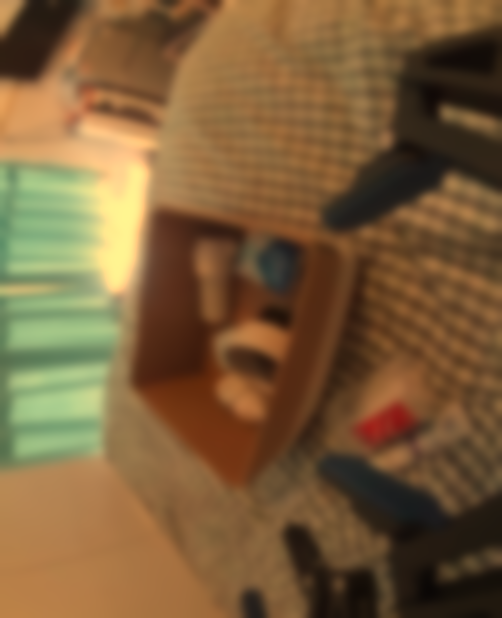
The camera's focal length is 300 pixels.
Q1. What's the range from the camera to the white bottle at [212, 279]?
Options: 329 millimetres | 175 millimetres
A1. 329 millimetres

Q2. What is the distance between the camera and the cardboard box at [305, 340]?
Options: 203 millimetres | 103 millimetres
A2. 203 millimetres

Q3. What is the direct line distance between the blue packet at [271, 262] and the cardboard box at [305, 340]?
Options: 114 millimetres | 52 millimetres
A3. 114 millimetres

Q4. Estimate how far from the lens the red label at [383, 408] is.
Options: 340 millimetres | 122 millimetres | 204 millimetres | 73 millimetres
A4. 204 millimetres

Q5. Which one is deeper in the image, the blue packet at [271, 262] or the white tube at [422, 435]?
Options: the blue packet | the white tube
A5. the blue packet

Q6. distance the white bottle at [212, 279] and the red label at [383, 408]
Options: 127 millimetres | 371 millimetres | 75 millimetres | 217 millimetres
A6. 217 millimetres

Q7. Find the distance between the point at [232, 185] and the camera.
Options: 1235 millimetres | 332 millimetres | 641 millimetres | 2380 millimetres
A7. 332 millimetres

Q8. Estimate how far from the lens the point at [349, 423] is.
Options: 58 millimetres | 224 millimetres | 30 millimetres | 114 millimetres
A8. 224 millimetres

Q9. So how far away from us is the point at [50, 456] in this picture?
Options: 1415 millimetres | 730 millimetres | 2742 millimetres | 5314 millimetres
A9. 730 millimetres

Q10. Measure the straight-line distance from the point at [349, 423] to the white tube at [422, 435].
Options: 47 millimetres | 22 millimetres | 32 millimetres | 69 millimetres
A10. 69 millimetres

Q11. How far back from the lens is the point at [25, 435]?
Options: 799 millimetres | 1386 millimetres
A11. 799 millimetres

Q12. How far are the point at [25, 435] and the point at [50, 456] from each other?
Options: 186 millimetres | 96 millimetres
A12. 186 millimetres

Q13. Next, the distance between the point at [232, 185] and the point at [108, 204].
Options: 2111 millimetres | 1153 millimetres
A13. 2111 millimetres

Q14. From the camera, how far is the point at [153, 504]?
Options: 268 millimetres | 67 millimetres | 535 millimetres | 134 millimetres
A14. 535 millimetres

